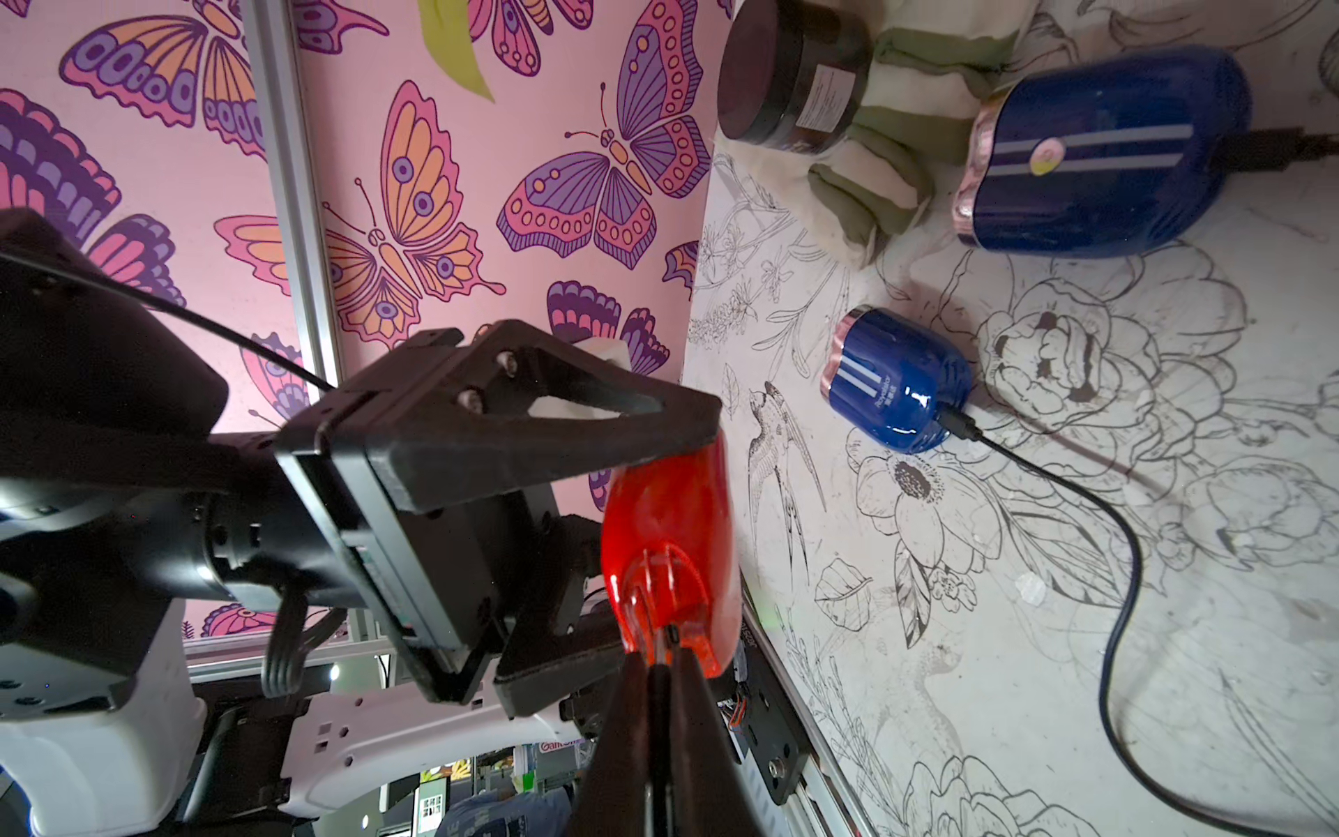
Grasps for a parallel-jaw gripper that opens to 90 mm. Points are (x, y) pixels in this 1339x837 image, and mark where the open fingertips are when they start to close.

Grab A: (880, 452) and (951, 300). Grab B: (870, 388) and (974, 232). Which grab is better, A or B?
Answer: A

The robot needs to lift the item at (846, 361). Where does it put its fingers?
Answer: [[879, 458], [988, 319]]

